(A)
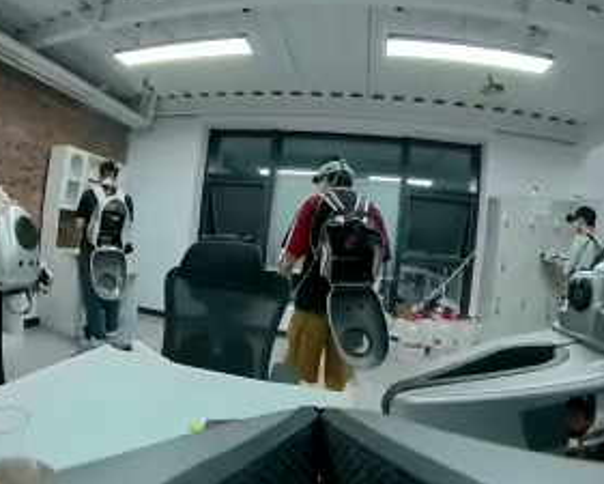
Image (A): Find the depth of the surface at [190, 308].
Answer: About 1.23 meters
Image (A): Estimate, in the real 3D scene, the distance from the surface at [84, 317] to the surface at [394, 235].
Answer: About 3.57 meters
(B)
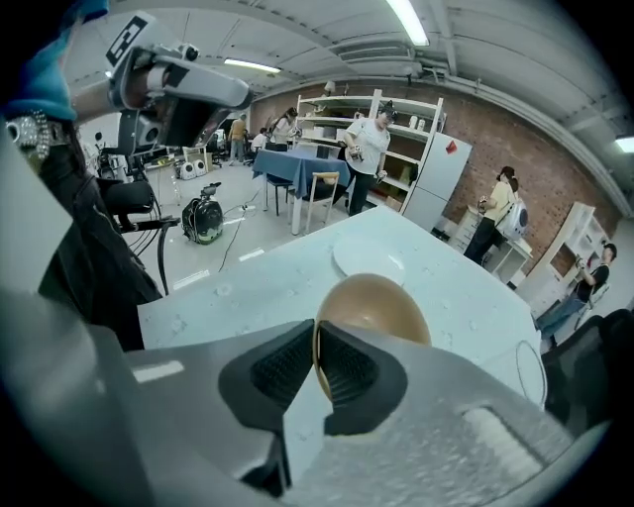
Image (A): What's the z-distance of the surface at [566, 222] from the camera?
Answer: About 2.81 meters
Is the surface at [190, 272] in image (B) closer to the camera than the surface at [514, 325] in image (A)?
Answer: Yes
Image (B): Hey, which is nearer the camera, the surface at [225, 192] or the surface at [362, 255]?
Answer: The surface at [362, 255]
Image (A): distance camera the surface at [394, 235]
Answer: About 3.93 meters
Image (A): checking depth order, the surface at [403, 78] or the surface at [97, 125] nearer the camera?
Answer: The surface at [403, 78]
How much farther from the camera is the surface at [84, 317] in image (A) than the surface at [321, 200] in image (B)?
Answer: 1.37 meters
